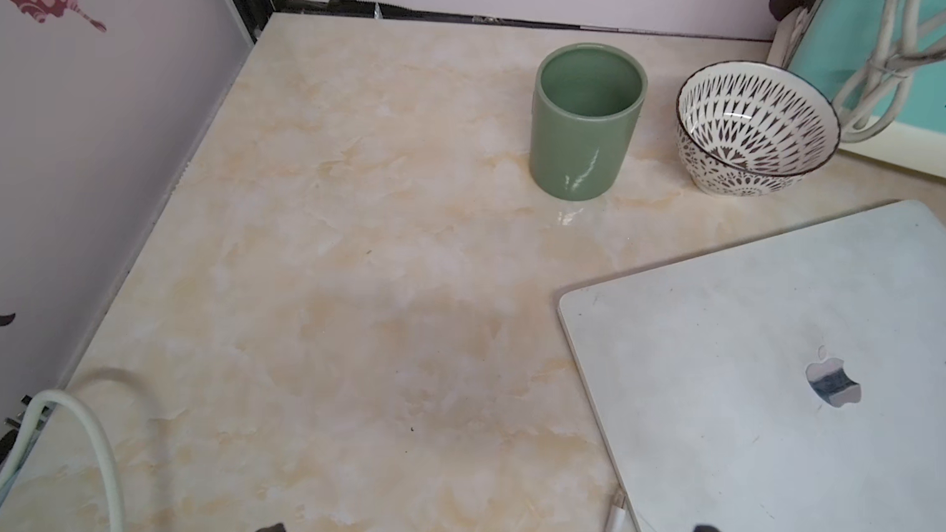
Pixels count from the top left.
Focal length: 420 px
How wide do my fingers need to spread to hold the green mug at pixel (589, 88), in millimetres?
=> 74 millimeters
